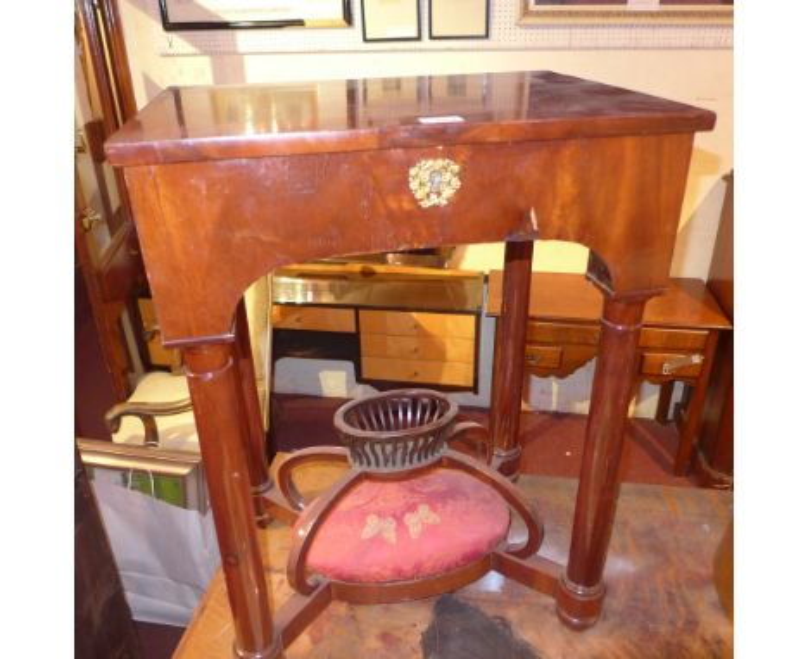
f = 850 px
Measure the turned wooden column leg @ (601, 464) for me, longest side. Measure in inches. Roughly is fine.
16 in
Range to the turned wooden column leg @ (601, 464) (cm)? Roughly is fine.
107 cm
